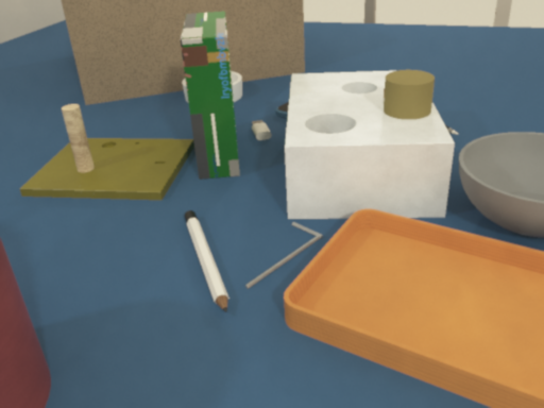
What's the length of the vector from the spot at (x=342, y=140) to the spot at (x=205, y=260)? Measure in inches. 5 inches
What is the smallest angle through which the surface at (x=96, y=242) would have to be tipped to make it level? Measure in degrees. 0°
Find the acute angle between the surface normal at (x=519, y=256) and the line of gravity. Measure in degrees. 90°
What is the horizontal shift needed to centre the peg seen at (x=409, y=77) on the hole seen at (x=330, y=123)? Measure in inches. 3 inches
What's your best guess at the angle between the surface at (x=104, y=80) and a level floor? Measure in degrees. 90°
